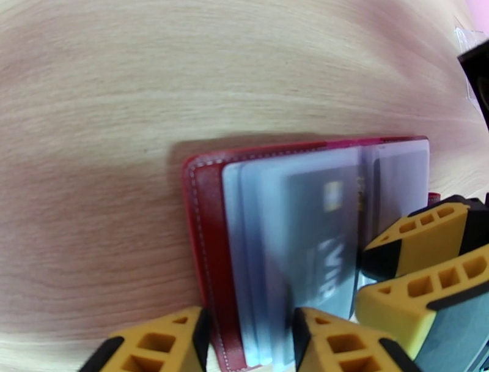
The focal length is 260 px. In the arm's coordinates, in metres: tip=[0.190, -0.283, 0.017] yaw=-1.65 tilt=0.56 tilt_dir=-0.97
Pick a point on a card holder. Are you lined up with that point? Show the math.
Card holder: at (205, 245)
Spot straight below the gripper: (251, 316)
Gap right in the picture ≈ -0.015 m
Gap up in the picture ≈ 0.031 m
Picture right, in the arm's axes = (cos(yaw), sin(yaw)) = (cos(-1.65), sin(-1.65)) = (-0.079, -0.997)
Picture up, in the arm's axes = (-sin(yaw), cos(yaw)) = (0.997, -0.079)
Move = gap right * picture right + gap up * picture up = -0.015 * (-0.079, -0.997) + 0.031 * (0.997, -0.079) = (0.032, 0.013) m
Target = tip + move = (0.190, -0.283) + (0.032, 0.013) = (0.222, -0.270) m
Distance to move = sqrt(0.032^2 + 0.013^2) = 0.035 m
Lined up (within 0.02 m)? 0.035 >= 0.02, so no
